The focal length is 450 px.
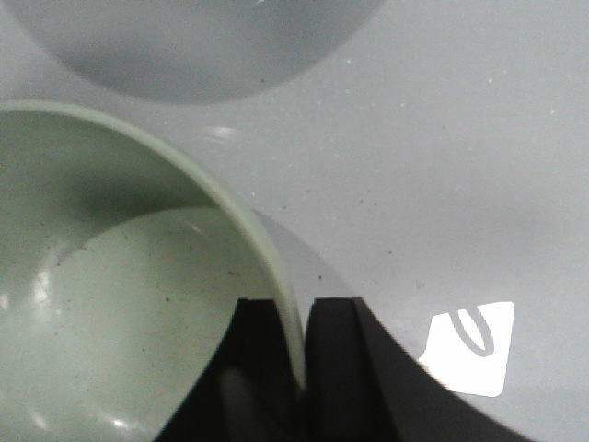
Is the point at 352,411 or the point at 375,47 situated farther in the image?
the point at 375,47

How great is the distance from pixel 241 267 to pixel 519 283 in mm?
86

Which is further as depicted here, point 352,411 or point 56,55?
point 56,55

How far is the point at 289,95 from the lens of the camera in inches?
5.75

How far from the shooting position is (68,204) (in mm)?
138

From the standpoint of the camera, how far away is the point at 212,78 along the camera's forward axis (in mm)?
149

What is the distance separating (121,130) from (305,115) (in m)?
0.06

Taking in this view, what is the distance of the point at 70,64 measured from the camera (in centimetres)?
15.7

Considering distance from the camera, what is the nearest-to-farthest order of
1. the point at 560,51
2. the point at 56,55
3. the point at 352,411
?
the point at 352,411
the point at 560,51
the point at 56,55

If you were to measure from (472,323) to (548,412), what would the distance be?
3.6 cm

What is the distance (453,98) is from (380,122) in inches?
0.89

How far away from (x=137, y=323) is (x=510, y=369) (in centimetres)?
12.0

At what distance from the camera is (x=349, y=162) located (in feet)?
0.48

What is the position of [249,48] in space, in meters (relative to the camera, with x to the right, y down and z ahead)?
(-0.016, -0.053, 0.146)

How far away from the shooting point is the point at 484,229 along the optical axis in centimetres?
14.0

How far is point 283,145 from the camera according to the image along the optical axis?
5.83 inches

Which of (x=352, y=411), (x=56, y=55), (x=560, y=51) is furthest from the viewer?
(x=56, y=55)

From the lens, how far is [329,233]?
14.9cm

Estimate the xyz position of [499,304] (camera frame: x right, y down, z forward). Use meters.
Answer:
(0.063, 0.029, 0.142)

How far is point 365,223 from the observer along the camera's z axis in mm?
146

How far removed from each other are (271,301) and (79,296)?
7.6 centimetres

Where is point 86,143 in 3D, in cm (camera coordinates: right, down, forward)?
(-5.8, -1.9, 12.5)
